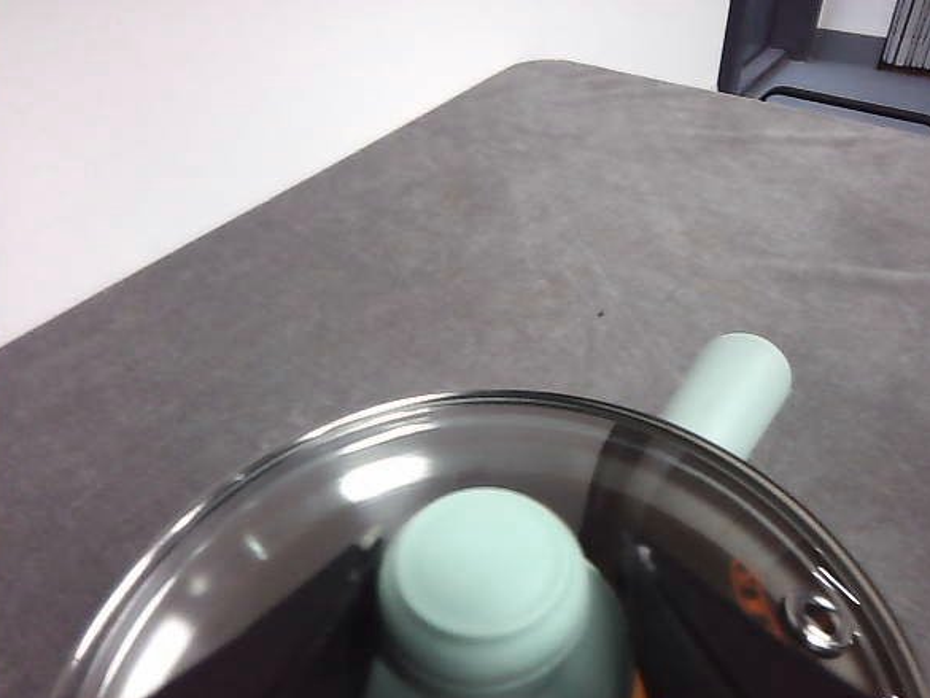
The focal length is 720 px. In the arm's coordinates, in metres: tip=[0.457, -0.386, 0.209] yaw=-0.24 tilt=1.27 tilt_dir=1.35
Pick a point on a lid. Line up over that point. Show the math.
Lid: pixel (598, 461)
Going straight down, the gripper lands at: (509, 555)
Gap right in the image ~ 0.021 m
Gap up in the image ~ 0.053 m
Image right, in the arm's axes = (cos(yaw), sin(yaw)) = (cos(-0.24), sin(-0.24)) = (0.971, -0.238)
Image up, in the arm's axes = (-sin(yaw), cos(yaw)) = (0.238, 0.971)
Move = gap right * image right + gap up * image up = 0.021 * (0.971, -0.238) + 0.053 * (0.238, 0.971) = (0.033, 0.046) m
New position = tip + move = (0.457, -0.386) + (0.033, 0.046) = (0.490, -0.340) m
Length of the move = sqrt(0.033**2 + 0.046**2) = 0.057 m
Lined up to begin with (within 0.02 m)? 0.057 >= 0.02, so no
